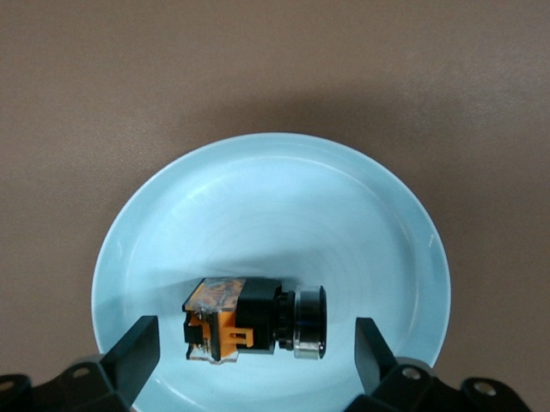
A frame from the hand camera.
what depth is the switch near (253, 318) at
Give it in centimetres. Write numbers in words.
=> fifteen centimetres
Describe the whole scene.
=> A round, light blue plate sits on a plain brown surface. On it lies a small component with black, orange and clear plastic parts and a silvery ring near one end. Two black gripper fingers reach in from the bottom corners of the view.
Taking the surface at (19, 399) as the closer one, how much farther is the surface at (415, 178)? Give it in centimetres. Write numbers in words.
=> nine centimetres
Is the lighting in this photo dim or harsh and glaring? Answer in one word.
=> Dim
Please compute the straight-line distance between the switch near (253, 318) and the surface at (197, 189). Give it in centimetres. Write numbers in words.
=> seven centimetres
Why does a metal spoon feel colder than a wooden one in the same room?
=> Metal conducts heat away from your hand faster than wood does.
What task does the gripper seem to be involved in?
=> Picking up or placing a small part
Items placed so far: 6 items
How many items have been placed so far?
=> 6 items
